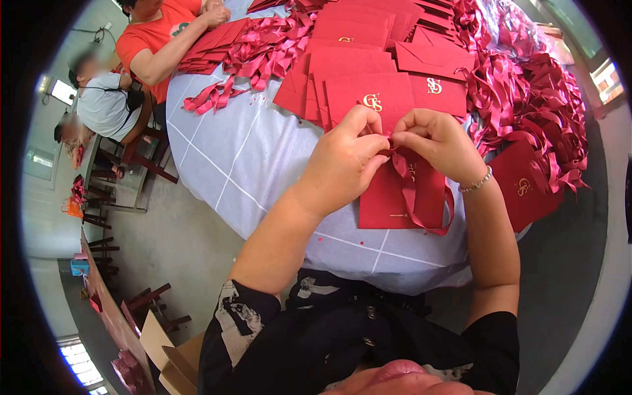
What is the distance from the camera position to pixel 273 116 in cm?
34.3

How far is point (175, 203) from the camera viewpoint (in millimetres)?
1316

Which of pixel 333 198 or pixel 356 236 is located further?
pixel 356 236

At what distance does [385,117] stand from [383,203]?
0.137 metres

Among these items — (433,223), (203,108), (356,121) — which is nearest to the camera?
(356,121)

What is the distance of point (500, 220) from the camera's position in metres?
0.194

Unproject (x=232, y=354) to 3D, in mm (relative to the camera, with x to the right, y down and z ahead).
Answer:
(-110, 171, 150)

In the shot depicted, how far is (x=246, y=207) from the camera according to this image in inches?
12.80

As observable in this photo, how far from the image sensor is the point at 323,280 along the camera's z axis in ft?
1.687

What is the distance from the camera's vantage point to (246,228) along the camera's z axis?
0.324 m

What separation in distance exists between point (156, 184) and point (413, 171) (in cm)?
217.0

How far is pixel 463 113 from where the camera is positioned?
0.304m

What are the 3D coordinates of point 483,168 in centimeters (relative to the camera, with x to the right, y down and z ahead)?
(18.4, -3.6, 19.6)

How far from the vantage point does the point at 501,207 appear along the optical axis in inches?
7.61

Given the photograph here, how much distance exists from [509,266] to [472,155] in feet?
0.584

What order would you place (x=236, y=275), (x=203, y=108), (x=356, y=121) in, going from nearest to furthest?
1. (x=356, y=121)
2. (x=236, y=275)
3. (x=203, y=108)

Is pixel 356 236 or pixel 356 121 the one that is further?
pixel 356 236

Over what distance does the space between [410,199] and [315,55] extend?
0.291 metres

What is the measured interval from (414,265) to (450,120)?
224 mm

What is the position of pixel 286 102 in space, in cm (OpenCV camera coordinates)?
(-8.3, -16.9, 32.3)

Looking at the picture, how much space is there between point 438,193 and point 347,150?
0.187 metres

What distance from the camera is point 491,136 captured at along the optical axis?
0.300 meters
